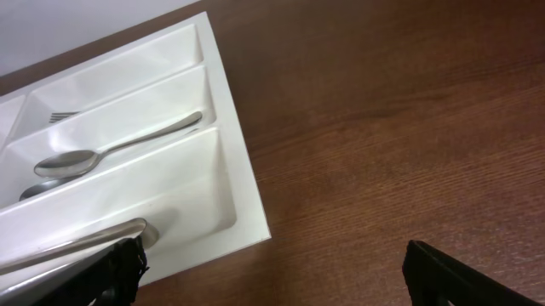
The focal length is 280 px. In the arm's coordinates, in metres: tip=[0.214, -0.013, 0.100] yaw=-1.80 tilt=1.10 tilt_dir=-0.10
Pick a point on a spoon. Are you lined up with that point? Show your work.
Spoon: at (71, 164)
Going straight down, the gripper lands at: (312, 305)
Offset right in the picture ≈ -0.257 m
Offset up in the picture ≈ 0.144 m
Picture right, in the arm's axes = (cos(yaw), sin(yaw)) = (cos(-1.80), sin(-1.80)) = (-0.227, -0.974)
Picture up, in the arm's axes = (-sin(yaw), cos(yaw)) = (0.974, -0.227)
Move = offset right · picture right + offset up · picture up = -0.257 · (-0.227, -0.974) + 0.144 · (0.974, -0.227) = (0.199, 0.218) m
Goal = tip + move = (0.214, -0.013) + (0.199, 0.218) = (0.413, 0.205) m
Distance to move = √(0.199² + 0.218²) = 0.295 m
Lined up (within 0.02 m)? 0.295 ≥ 0.02, so no
